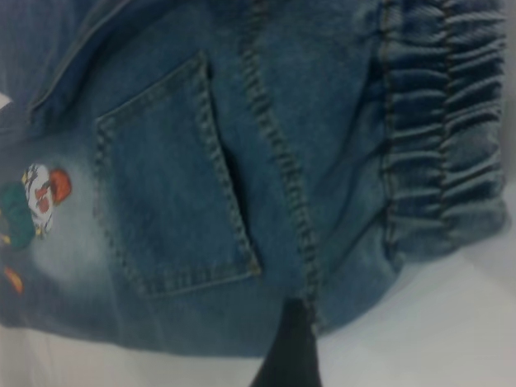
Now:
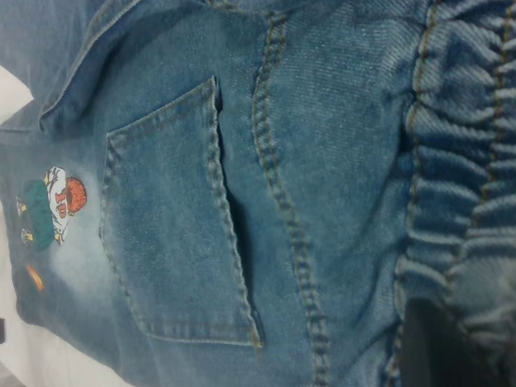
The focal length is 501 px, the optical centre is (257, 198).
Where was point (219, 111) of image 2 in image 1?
[210, 78]
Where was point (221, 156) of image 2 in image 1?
[214, 115]
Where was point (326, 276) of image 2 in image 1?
[314, 192]
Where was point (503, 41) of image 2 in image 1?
out of view
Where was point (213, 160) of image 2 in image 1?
[206, 120]
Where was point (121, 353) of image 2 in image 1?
[120, 322]
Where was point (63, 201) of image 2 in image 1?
[45, 195]
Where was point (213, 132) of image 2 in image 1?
[204, 97]
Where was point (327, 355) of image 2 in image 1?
[316, 259]
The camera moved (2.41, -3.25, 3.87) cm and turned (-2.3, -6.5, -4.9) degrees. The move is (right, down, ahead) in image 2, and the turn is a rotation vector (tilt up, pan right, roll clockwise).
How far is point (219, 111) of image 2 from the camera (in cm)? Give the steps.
Same point in image 1: (210, 78)
Lens distortion: small
Corrected for the turn = (210, 78) rotated by (2.3, 6.5, 4.9) degrees = (278, 56)
Shift in x = 278 - 219 = 59 px
Pixels from centre = 278 - 257 = 21 px
Depth = (focal length · move right - pixels from centre · move ahead) / shift = (501 · 2.41 - 21 · 3.87) / 59 = (1207.41 - 81.27) / 59 = 1126.14 / 59 = 19.1 cm
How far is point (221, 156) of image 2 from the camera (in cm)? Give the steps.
Same point in image 1: (214, 115)
Lens distortion: small
Corrected for the turn = (214, 115) rotated by (2.3, 6.5, 4.9) degrees = (279, 93)
Shift in y = 93 - 156 = -63 px
Pixels from centre = 93 - 198 = -105 px
Depth = (focal length · move down - pixels from centre · move ahead) / shift = (501 · (-3.25) - (-105) · 3.87) / (-63) = (-1628.25 - (-406.35)) / (-63) = -1221.9 / (-63) = 19.4 cm
